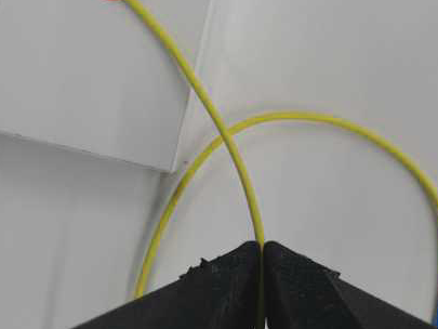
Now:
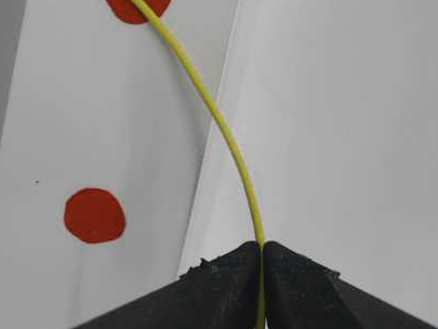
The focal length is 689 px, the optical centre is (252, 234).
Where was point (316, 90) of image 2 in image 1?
out of view
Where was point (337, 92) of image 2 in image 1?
out of view
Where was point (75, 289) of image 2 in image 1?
[93, 52]
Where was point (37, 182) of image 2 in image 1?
out of view
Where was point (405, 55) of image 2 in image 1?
out of view
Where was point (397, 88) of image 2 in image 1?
out of view
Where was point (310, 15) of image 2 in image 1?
out of view
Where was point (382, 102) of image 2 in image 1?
out of view
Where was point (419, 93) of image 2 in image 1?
out of view
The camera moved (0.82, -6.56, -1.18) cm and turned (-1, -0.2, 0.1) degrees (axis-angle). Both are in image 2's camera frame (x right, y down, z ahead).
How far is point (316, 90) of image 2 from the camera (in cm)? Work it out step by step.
Same point in image 1: out of view, so can't triangulate
Depth by eye ~ 20.4 cm
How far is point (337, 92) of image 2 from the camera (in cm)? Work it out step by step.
Same point in image 1: out of view, so can't triangulate
Depth by eye ~ 20.4 cm
